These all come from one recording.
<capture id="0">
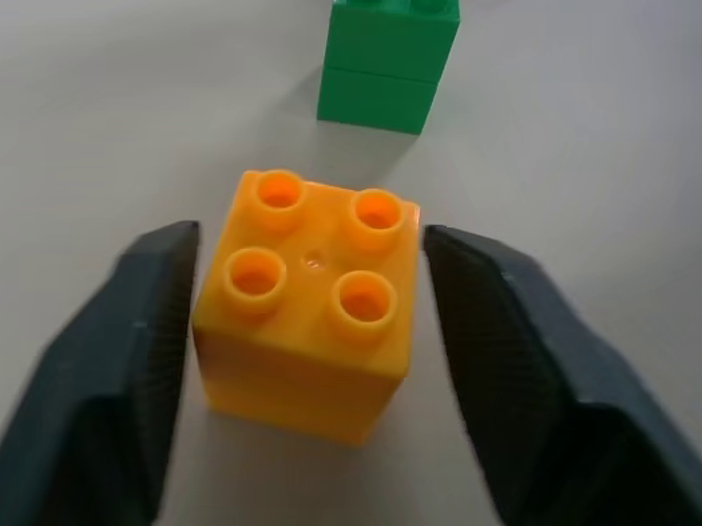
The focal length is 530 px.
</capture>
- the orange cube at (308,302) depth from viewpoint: 8.3 centimetres
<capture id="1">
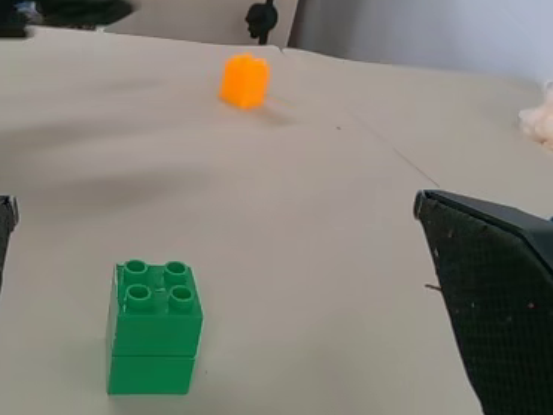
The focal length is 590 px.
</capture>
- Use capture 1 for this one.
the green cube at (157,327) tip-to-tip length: 4.9 centimetres
